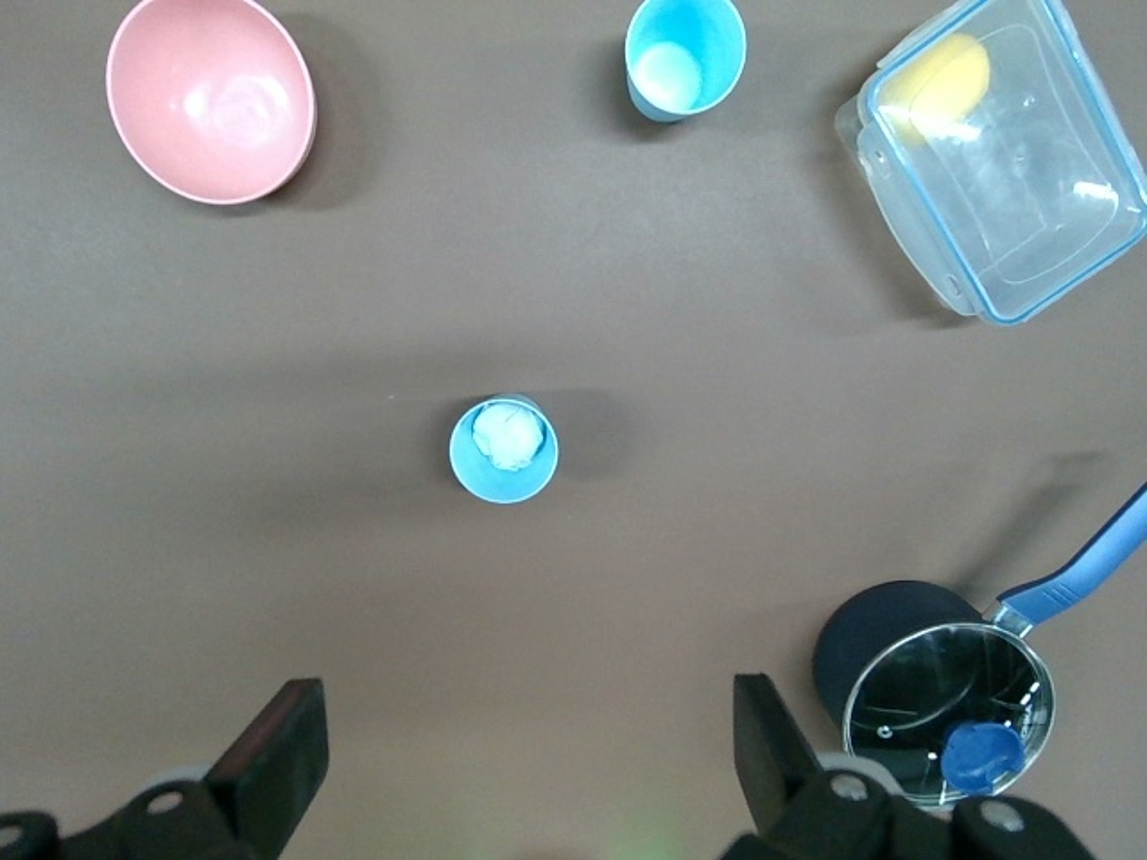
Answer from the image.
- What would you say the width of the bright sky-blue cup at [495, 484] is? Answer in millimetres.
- 84 mm
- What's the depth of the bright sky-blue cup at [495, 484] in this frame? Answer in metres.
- 0.539 m
